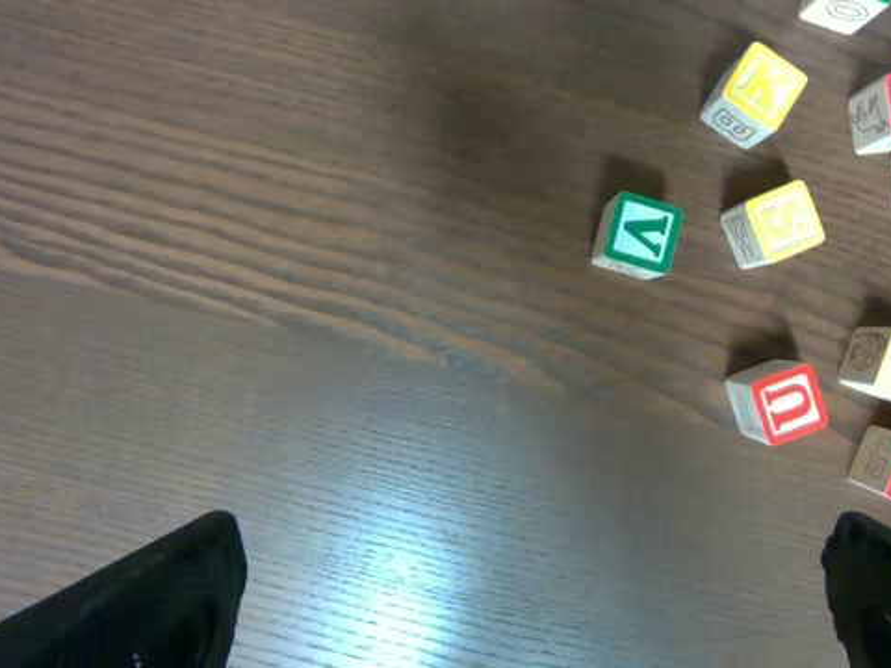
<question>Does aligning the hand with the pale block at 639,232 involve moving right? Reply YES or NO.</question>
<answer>YES</answer>
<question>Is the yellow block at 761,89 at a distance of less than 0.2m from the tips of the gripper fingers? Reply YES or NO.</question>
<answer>NO</answer>
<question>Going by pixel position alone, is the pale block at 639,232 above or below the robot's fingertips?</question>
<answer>Above.</answer>
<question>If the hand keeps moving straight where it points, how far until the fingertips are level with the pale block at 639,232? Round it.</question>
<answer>0.19m.</answer>
